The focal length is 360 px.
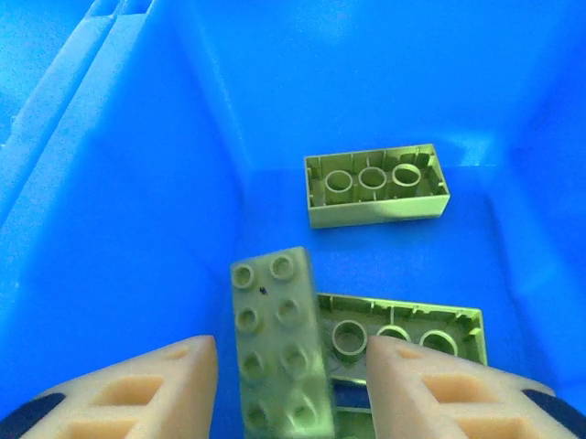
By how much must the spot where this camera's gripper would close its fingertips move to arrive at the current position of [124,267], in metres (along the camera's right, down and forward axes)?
(-0.044, -0.023, 0.001)

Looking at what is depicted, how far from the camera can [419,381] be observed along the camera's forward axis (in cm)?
6.6

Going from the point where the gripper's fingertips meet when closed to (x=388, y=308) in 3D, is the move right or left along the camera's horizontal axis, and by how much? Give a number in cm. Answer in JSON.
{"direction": "right", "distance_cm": 3.9}

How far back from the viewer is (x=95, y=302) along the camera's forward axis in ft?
0.27

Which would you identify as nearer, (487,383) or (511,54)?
(487,383)

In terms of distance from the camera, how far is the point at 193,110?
0.449 feet

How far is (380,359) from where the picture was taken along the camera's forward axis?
0.08m

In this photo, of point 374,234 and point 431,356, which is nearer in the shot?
point 431,356

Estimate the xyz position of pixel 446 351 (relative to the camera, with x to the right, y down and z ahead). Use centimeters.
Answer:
(6.0, 4.9, 13.4)

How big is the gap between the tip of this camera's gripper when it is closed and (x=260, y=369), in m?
0.03

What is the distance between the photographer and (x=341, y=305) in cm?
14.7

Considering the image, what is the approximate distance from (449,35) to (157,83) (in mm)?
106

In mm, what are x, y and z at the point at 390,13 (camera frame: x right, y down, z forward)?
(37, -74, 127)

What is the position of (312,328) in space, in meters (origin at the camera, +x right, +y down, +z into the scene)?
(0.008, 0.035, 0.116)

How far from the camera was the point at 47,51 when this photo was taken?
0.15 metres

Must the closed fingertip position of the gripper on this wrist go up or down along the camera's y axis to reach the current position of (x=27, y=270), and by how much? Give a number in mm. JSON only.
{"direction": "up", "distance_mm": 26}

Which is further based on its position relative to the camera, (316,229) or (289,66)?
(316,229)

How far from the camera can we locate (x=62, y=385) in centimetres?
6.6

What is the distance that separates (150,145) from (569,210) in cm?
14.3

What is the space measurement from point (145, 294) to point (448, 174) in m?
0.16

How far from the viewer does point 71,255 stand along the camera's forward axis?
0.08 metres

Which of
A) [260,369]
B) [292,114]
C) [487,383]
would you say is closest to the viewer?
[487,383]

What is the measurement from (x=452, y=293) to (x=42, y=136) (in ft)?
0.52

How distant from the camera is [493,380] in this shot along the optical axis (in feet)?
0.22

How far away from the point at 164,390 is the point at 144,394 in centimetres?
1.0

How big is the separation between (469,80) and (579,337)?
0.10 meters

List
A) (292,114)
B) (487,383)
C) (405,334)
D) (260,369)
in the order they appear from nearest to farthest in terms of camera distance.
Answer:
(487,383) → (260,369) → (405,334) → (292,114)
